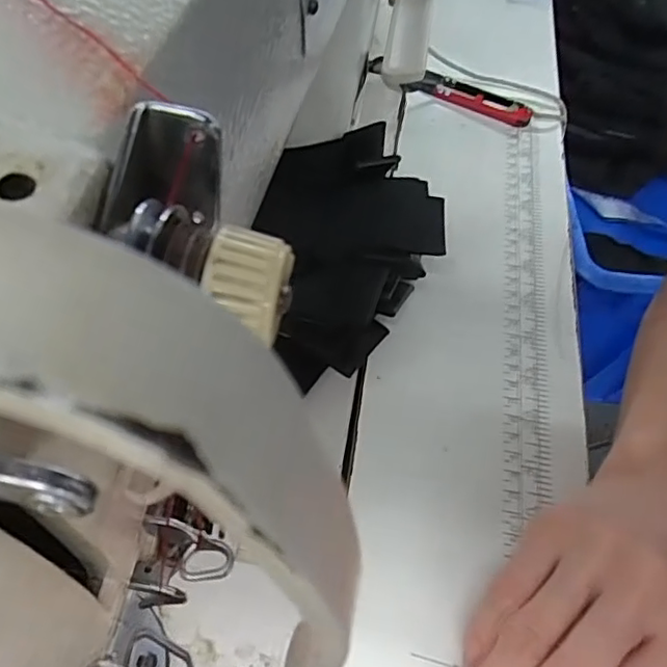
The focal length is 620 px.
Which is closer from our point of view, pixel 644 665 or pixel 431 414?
pixel 644 665

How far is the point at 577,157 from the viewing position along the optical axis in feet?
2.440

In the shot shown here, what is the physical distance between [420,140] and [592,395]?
12.92 inches

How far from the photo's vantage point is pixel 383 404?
302 mm

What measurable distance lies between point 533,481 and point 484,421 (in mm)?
36

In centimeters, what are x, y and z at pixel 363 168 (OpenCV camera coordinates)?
(1.6, -8.9, 33.8)

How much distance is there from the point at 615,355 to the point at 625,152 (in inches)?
13.29

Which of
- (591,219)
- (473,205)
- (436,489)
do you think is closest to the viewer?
(436,489)

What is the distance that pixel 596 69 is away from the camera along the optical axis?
0.669 m

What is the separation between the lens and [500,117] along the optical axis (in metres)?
0.434

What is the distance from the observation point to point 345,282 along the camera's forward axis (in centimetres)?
30.6

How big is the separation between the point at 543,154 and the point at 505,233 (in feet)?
0.290

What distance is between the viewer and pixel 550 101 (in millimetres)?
447

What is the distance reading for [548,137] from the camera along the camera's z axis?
0.432 metres

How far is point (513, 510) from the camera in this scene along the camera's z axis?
0.921 feet

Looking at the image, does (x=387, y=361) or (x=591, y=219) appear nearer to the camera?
(x=387, y=361)

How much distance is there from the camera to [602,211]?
2.500ft

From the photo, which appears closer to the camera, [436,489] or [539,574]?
[539,574]

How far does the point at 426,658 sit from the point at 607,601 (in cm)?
7.4

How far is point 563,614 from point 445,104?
33.9cm

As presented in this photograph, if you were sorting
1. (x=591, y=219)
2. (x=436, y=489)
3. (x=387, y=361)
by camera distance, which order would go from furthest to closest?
1. (x=591, y=219)
2. (x=387, y=361)
3. (x=436, y=489)

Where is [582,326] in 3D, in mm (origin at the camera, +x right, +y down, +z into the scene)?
(194, -5, 486)

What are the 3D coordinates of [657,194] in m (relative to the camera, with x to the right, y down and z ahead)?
(0.406, -0.174, 0.782)
